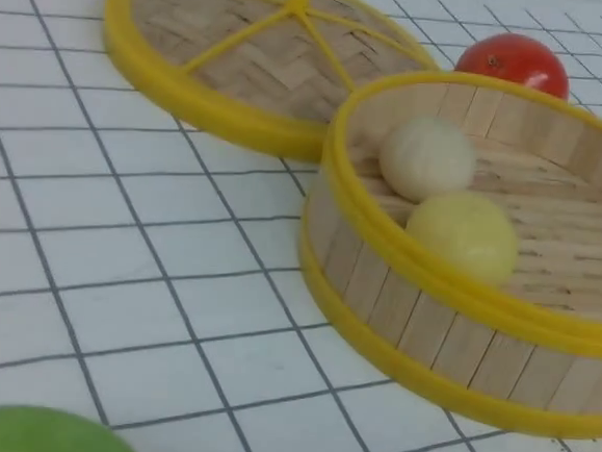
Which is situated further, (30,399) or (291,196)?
(291,196)

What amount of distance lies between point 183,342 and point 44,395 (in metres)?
0.063

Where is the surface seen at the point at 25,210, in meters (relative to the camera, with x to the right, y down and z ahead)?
(-0.121, -0.006, 0.439)

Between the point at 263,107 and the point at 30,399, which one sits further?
the point at 263,107

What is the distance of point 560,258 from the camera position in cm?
47.7

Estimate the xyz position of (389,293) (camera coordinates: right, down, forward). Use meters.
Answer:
(0.038, 0.029, 0.401)

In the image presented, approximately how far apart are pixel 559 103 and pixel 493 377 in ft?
0.704

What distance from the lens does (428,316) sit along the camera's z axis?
392 mm

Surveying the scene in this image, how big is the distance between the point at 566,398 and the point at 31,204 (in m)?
0.254

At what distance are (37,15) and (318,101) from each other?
0.558 ft

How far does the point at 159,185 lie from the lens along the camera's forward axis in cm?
48.2

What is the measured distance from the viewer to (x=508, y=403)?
0.400m

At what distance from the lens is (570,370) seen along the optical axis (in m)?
0.389

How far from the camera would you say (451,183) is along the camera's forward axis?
18.52 inches

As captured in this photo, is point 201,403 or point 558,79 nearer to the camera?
point 201,403

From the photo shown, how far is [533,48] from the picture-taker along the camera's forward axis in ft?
1.897

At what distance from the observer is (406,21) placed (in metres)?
0.744

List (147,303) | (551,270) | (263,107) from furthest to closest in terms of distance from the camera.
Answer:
(263,107) → (551,270) → (147,303)

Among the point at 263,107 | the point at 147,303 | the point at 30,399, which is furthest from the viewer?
the point at 263,107

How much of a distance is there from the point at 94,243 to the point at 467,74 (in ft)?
0.768

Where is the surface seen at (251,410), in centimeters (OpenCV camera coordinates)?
(-2.0, 7.4, 37.9)

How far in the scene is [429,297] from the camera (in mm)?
387

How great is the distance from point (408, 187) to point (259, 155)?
98 mm
